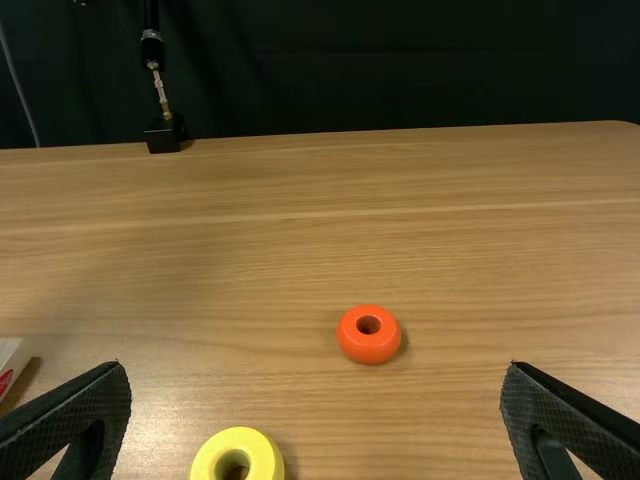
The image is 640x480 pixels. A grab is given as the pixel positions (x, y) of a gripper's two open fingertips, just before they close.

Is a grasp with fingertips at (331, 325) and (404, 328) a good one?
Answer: Yes

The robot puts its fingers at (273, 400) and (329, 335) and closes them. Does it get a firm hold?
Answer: No

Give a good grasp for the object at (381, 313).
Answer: [[323, 337], [414, 344]]

